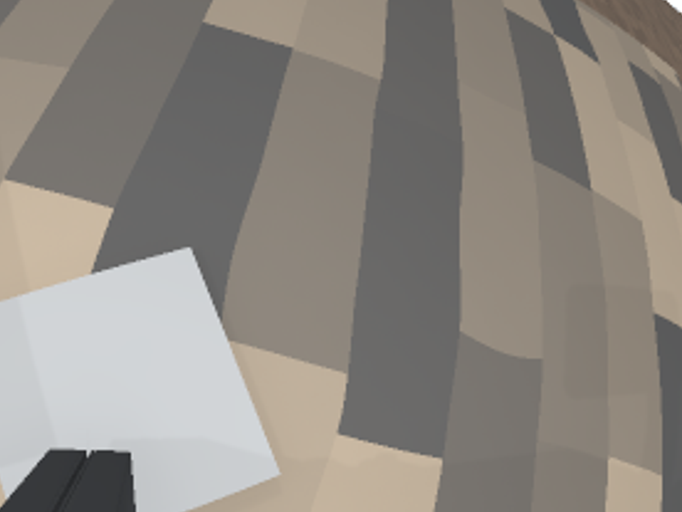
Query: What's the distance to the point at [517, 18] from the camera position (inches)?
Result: 11.9 in
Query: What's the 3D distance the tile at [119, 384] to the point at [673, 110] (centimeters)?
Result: 40.4 cm
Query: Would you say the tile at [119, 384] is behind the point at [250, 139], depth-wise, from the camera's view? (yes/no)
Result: no
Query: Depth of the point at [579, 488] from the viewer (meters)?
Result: 0.168 m
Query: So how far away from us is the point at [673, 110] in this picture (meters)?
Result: 0.348 m
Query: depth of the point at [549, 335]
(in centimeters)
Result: 19.2 cm
